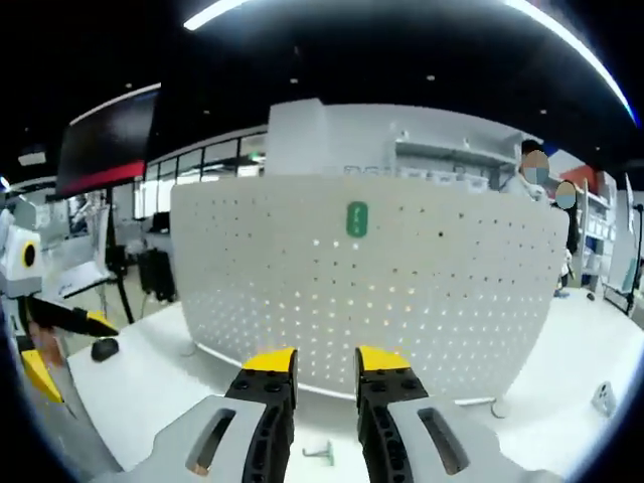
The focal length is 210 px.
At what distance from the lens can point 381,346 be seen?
0.28 metres

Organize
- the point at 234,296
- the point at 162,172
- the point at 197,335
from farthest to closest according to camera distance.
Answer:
the point at 162,172
the point at 197,335
the point at 234,296

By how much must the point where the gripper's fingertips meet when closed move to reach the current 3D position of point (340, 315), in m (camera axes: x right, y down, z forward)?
(0.009, 0.036, 0.156)

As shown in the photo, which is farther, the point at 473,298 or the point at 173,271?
the point at 173,271

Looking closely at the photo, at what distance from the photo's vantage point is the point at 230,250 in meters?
0.31

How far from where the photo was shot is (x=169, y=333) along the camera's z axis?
42.3 centimetres

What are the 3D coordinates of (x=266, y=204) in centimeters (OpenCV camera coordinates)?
(-8.2, -6.1, 28.0)

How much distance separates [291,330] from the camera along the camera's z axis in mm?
313

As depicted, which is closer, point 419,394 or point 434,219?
point 419,394

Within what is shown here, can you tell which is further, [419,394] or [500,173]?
[500,173]

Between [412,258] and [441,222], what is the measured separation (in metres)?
0.06

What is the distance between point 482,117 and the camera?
195.1 cm

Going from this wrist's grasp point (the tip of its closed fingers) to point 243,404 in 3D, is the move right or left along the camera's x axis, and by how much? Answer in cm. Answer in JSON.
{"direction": "left", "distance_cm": 3.8}

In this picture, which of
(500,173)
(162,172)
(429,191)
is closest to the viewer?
(429,191)

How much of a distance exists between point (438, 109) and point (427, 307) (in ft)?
10.05

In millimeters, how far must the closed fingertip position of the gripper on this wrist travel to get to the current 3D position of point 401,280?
150

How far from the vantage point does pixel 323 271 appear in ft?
0.91

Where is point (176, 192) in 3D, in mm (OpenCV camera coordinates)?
(-292, -110, 332)

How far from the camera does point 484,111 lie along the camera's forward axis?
72.44 inches

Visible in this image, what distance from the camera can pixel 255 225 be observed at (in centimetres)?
29.2

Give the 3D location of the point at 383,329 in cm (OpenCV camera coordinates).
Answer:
(8.0, 11.1, 27.1)

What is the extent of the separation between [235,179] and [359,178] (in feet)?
0.59

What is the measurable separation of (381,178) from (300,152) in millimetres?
2644

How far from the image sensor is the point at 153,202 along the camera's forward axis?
3747mm

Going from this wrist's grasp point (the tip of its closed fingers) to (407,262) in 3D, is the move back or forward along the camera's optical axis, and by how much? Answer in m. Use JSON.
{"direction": "forward", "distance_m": 0.118}

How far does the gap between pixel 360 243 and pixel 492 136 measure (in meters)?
3.21

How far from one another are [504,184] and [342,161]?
7.512ft
